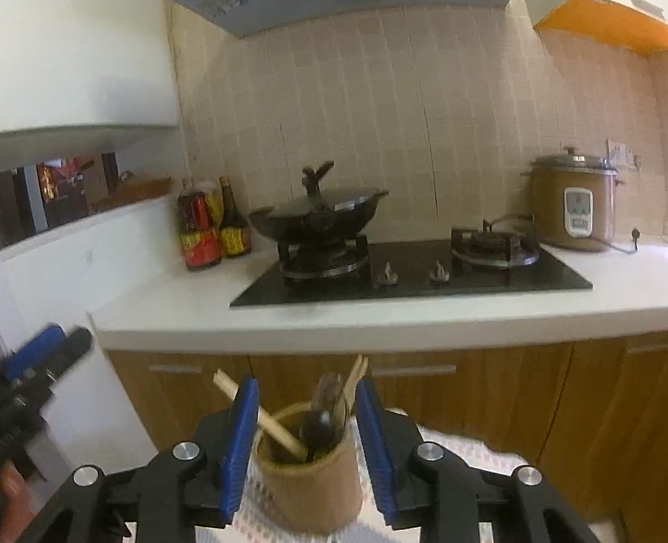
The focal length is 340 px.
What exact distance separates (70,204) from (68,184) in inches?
6.87

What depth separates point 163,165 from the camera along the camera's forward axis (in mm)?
1094

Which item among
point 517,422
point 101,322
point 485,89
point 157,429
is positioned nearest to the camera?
point 517,422

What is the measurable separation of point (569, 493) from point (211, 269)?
123.3 cm

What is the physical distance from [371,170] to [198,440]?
1.02 m

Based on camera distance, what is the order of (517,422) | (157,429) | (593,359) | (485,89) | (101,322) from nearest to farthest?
(593,359), (517,422), (101,322), (157,429), (485,89)

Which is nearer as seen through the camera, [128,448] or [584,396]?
[584,396]

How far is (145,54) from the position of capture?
83.3cm

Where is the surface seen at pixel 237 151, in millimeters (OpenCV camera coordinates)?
(-318, -412, 1072)

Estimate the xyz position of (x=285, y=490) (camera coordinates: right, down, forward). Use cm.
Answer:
(-4.0, 19.3, 25.5)

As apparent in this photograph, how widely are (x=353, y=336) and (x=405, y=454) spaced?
1.516 ft

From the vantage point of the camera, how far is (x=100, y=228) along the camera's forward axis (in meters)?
0.70

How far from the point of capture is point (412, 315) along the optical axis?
534 millimetres

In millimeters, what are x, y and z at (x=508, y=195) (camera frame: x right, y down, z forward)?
(555, -250, 965)

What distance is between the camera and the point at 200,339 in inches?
23.42

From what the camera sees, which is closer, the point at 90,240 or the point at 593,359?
the point at 593,359

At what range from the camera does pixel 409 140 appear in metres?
0.97

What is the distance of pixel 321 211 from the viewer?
670 mm

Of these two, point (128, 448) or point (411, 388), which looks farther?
point (128, 448)

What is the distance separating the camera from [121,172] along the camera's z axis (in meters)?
1.14

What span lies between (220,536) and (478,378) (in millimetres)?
471

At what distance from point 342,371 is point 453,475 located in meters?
0.52

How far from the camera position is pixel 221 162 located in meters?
1.09
